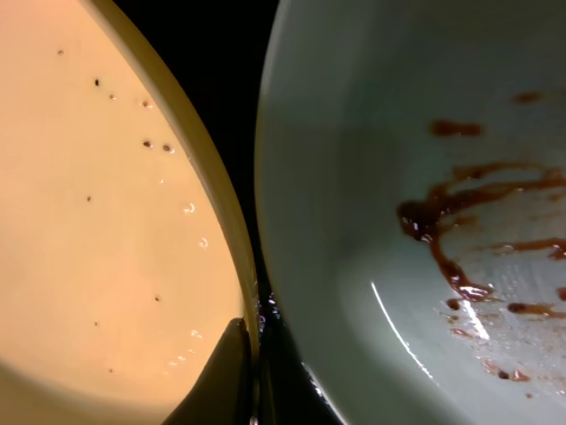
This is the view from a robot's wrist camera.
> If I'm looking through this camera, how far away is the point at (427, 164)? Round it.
8 cm.
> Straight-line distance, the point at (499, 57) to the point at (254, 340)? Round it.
7 cm.
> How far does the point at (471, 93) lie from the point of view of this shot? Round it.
7 cm.
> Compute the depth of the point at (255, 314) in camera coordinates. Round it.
9 cm.
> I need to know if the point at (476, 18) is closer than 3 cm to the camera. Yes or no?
No.
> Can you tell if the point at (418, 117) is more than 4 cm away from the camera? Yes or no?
Yes.
